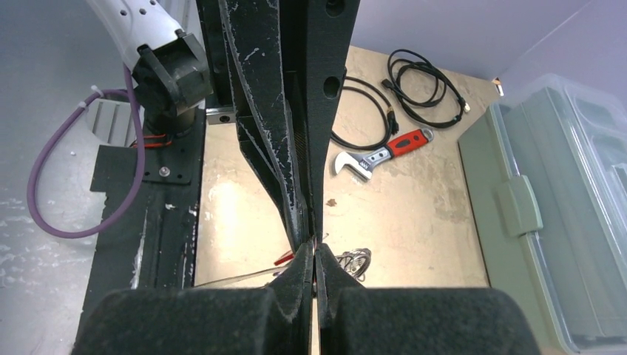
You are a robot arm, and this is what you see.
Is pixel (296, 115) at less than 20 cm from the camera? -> yep
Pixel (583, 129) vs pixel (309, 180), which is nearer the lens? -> pixel (309, 180)
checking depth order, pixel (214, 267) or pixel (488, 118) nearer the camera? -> pixel (214, 267)
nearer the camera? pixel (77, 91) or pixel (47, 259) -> pixel (47, 259)
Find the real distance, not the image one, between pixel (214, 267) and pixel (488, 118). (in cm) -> 54.6
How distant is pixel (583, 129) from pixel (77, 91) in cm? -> 74.0
